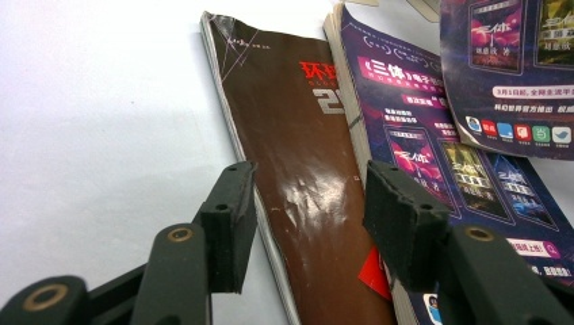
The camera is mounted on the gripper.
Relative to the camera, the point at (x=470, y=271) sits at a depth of 5.5 centimeters.
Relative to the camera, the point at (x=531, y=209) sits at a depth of 21.1 centimeters.
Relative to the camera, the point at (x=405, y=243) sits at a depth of 7.6 centimeters.
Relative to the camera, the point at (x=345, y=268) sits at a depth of 14.1 centimeters.
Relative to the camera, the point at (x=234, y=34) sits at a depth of 20.1 centimeters.
